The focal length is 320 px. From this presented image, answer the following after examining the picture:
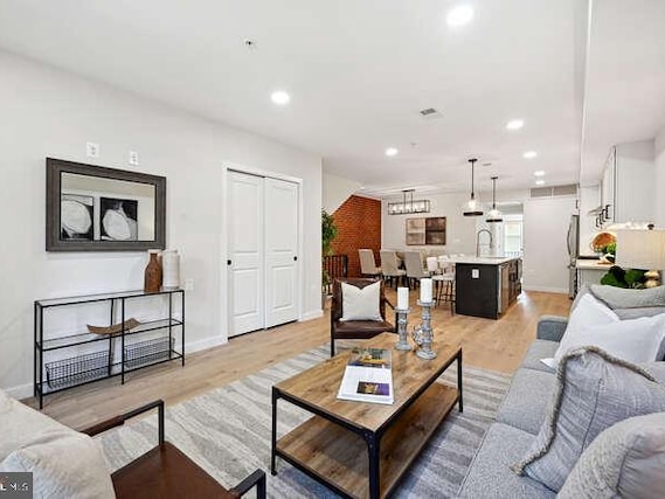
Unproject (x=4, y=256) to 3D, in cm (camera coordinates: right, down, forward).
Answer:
(-246, 5, 238)

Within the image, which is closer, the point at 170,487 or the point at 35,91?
the point at 170,487

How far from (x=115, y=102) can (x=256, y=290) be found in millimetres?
2520

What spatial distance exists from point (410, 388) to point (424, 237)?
820cm

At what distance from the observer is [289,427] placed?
6.81ft

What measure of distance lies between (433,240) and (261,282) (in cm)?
635

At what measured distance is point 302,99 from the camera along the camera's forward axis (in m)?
3.21

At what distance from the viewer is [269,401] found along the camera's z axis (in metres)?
2.41

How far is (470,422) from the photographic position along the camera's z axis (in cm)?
214

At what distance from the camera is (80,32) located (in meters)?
2.18

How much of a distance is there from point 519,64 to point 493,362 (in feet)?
8.69

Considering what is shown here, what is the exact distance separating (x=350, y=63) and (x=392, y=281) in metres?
6.88

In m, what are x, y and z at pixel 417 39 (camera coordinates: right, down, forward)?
(0.59, -1.45, 2.26)

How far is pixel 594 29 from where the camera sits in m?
1.86

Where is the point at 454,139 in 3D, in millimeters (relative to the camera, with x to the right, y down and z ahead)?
(1640, -1486, 4429)

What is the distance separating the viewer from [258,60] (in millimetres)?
2520

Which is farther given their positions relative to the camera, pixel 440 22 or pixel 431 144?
pixel 431 144

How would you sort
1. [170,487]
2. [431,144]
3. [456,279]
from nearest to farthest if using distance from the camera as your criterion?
[170,487]
[431,144]
[456,279]

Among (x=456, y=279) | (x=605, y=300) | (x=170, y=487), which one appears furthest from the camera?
(x=456, y=279)

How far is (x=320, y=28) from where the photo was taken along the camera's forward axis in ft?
7.06

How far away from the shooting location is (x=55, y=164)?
101 inches

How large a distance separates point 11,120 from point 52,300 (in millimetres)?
1398

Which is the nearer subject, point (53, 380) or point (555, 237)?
point (53, 380)
